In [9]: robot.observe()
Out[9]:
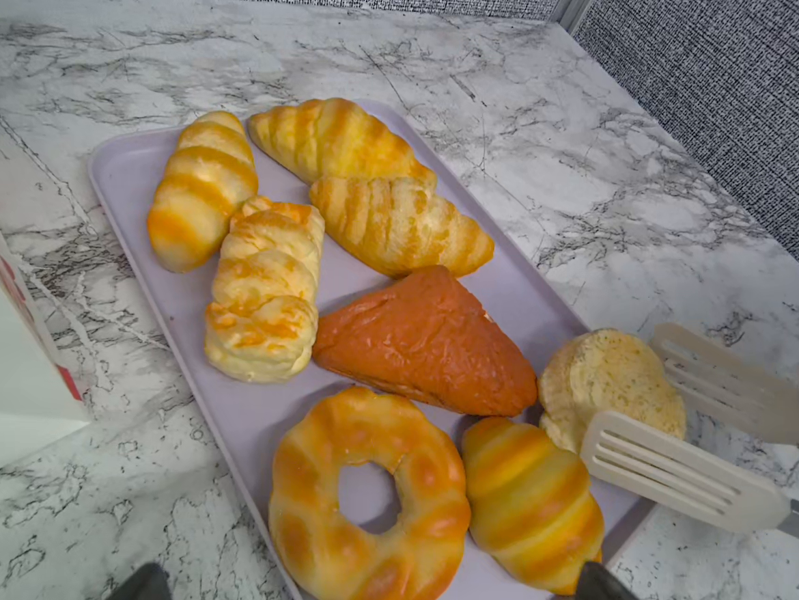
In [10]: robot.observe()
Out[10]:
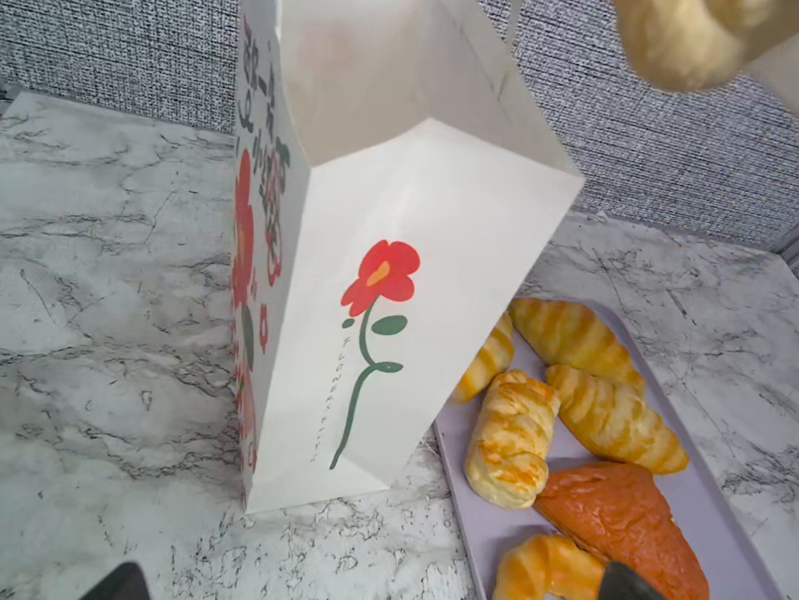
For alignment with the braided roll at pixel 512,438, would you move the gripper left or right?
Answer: right
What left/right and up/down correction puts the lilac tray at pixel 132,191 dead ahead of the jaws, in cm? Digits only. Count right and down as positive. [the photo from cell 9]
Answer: (-15.6, -2.6)
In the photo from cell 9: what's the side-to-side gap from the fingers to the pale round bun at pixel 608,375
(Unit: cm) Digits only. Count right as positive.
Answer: +14.5
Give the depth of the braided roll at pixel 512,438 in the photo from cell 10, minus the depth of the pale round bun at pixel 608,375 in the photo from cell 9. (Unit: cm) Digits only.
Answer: 8.9
